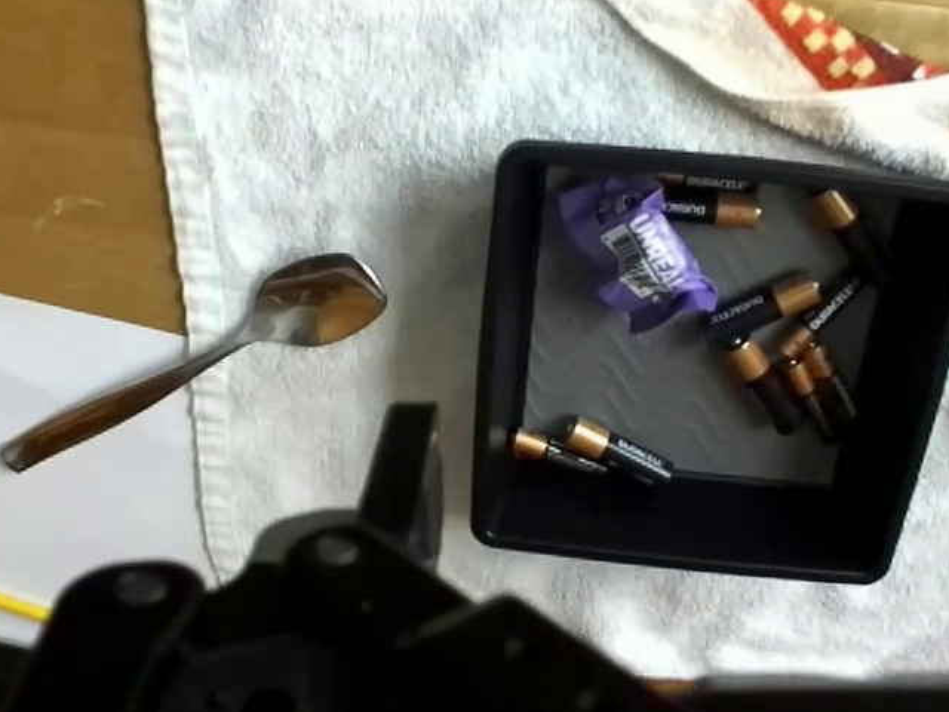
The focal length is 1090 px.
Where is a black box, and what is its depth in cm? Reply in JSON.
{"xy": [801, 525], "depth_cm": 46.1}
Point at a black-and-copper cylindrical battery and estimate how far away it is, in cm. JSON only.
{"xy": [590, 439], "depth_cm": 46.1}
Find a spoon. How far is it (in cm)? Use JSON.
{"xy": [321, 303], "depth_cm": 44.0}
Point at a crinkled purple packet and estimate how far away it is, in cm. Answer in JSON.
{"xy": [623, 236], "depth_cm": 40.0}
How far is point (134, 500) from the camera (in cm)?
50.9
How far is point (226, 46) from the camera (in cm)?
41.1
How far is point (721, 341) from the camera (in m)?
0.44
